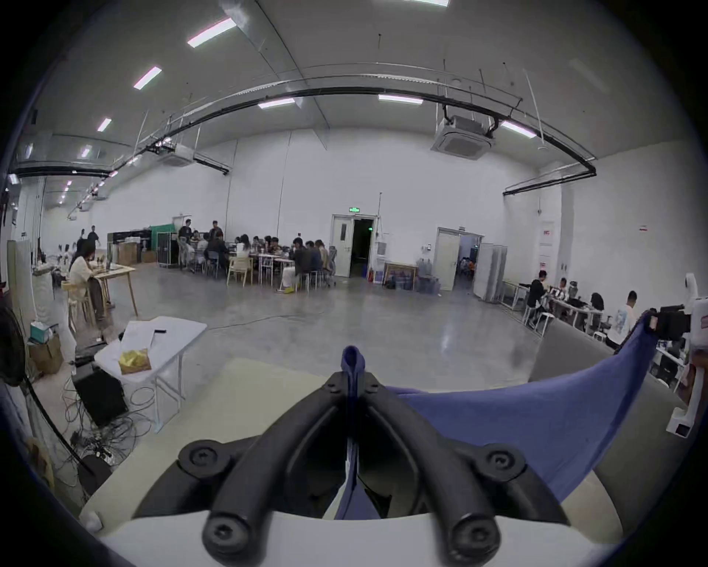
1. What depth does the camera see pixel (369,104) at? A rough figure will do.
182in
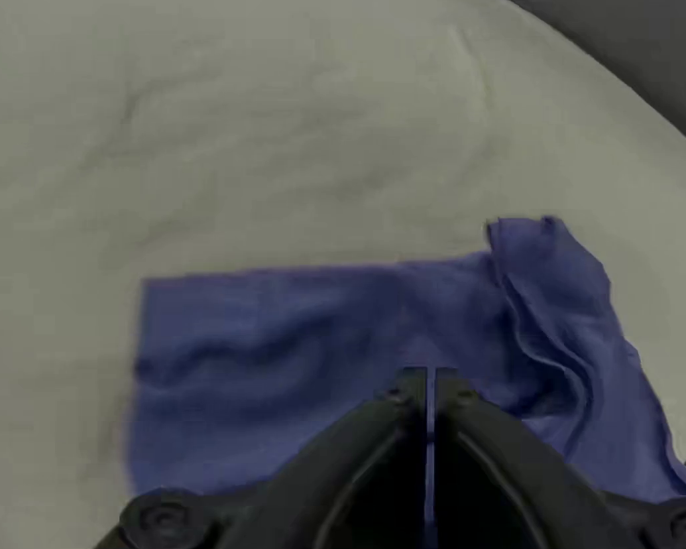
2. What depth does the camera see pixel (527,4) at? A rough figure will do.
42in
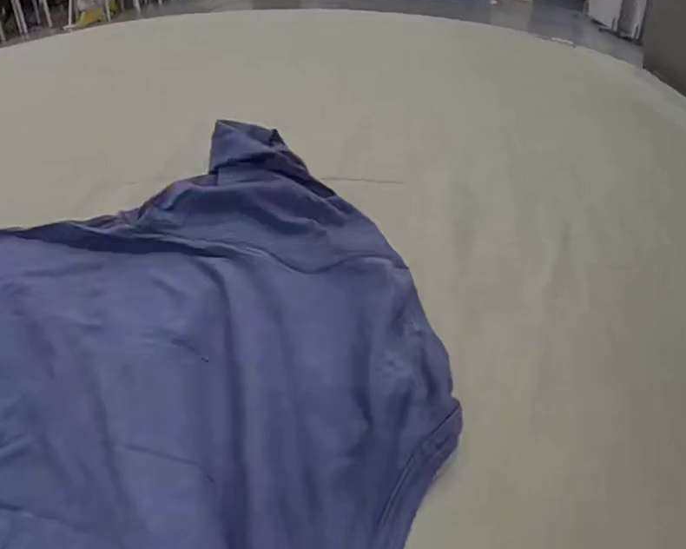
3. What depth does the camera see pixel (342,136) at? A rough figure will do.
18in
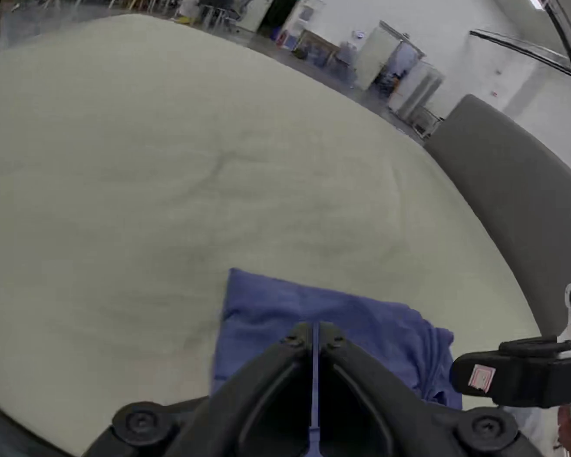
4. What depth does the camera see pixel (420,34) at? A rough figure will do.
193in
